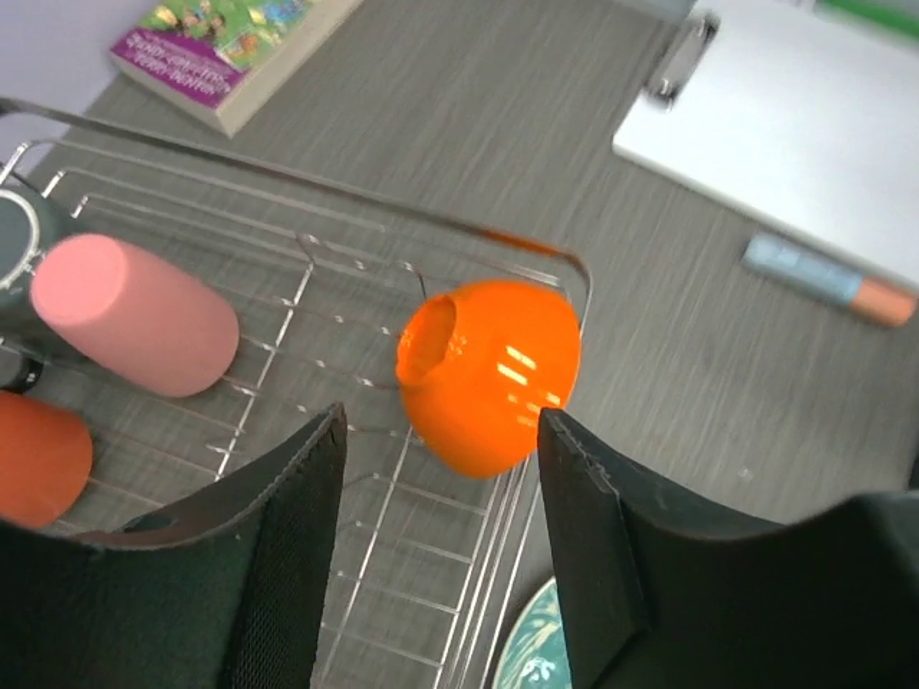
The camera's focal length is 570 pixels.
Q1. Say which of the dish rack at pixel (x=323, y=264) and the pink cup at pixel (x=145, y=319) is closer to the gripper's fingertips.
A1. the pink cup

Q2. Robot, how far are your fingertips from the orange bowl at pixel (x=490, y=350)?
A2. 0.128 m

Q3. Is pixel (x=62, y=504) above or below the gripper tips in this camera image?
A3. below

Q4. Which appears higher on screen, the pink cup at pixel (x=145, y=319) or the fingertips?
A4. the pink cup at pixel (x=145, y=319)

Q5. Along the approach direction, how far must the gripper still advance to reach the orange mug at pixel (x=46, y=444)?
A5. 0.090 m

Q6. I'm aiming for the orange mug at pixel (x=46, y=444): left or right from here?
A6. left

